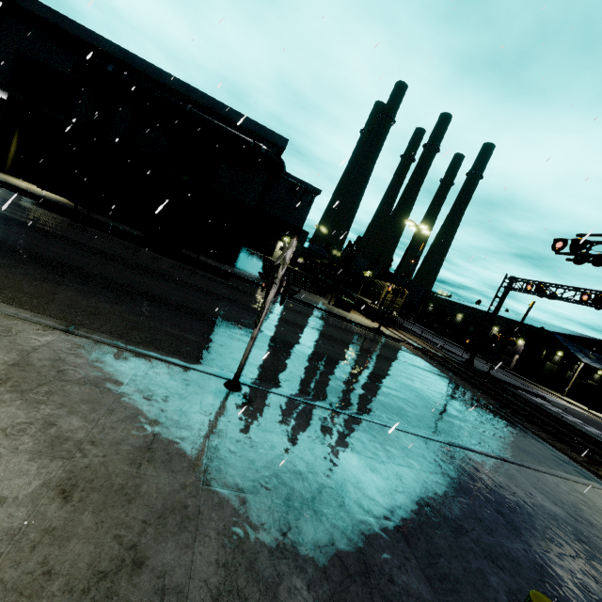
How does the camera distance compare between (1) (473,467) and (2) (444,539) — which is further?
(1) (473,467)

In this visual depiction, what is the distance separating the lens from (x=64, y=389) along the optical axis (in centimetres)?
364

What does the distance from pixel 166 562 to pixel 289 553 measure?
1118mm

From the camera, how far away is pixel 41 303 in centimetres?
602

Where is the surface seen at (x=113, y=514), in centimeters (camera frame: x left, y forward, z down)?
(157, 252, 179)

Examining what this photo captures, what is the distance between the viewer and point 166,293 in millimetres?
10227

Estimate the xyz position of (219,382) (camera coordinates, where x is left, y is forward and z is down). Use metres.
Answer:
(1.46, 5.40, 1.46)

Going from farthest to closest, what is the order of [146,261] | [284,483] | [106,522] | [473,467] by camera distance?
1. [146,261]
2. [473,467]
3. [284,483]
4. [106,522]

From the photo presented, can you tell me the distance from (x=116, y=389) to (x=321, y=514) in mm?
3046

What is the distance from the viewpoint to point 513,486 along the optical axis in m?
6.37

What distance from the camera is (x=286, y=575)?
8.65 feet

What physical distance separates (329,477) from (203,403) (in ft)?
6.91

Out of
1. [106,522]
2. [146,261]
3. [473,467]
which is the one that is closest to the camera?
[106,522]

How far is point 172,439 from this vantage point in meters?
3.61

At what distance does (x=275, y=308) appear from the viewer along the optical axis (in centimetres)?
1619

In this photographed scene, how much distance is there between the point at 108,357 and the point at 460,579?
545 cm

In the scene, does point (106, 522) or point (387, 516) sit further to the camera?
point (387, 516)

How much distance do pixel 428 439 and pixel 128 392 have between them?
6.27 meters

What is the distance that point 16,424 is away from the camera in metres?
2.94

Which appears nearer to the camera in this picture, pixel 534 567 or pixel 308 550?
pixel 308 550

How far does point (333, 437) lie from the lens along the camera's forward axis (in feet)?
17.1

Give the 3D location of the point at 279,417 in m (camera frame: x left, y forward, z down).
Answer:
(0.36, 5.12, 1.98)

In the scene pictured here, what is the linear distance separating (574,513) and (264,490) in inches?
286
